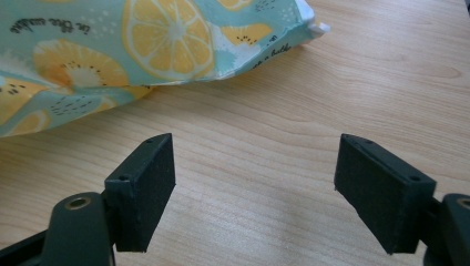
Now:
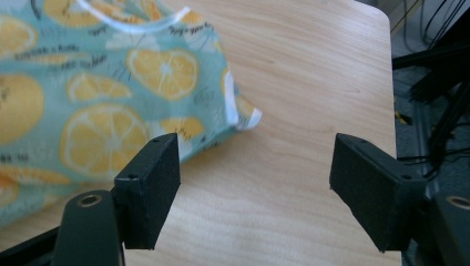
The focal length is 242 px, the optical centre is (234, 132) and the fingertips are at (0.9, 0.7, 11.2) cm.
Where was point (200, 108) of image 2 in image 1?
[263, 11]
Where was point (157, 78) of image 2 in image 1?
out of view
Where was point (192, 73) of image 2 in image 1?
out of view
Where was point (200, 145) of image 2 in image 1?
[268, 46]
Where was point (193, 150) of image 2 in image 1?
[260, 51]
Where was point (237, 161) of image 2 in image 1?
[301, 85]
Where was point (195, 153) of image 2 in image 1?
[262, 56]
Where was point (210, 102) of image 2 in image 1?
[276, 4]
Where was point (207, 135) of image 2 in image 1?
[277, 35]
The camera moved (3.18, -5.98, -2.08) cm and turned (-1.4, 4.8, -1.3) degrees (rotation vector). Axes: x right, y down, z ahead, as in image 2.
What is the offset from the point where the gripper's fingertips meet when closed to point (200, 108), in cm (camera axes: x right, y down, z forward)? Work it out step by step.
Same point in image 1: (263, 11)
Lens distortion: small
With the camera's turn undone = (263, 11) rotated by (1.4, -4.8, 1.3) degrees = (246, 5)
Parallax in y = 5 - 108 = -103 px
Pixels from centre = 5 - 132 = -127 px
Depth = (focal length * move down - pixels from centre * move ahead) / parallax = (242 * (-5.98) - (-127) * (-2.08)) / (-103) = (-1447.16 - 264.16) / (-103) = -1711.32 / (-103) = 16.6 cm
Right of the camera = (x - centre x) * depth / focal length = (200 - 234) * 16.6 / 242 = -2.3 cm
Down from the camera = (y - centre y) * depth / focal length = (108 - 132) * 16.6 / 242 = -1.6 cm
Offset = (right, down, depth) - fingertips = (-2.3, -1.6, 16.6) - (0.9, 0.7, 11.2) = (-3.2, -2.3, 5.4) cm
Would the fingertips close on that exact spot? no
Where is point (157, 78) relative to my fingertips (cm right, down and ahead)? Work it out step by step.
Same point in image 1: out of view, so can't triangulate
Estimated depth ~ 17.8 cm
Right of the camera = (x - centre x) * depth / focal length = (157 - 234) * 17.8 / 242 = -5.7 cm
Down from the camera = (y - centre y) * depth / focal length = (78 - 132) * 17.8 / 242 = -4.0 cm
Offset = (right, down, depth) - fingertips = (-5.7, -4.0, 17.8) - (0.9, 0.7, 11.2) = (-6.6, -4.7, 6.6) cm
Would the fingertips close on that exact spot? no
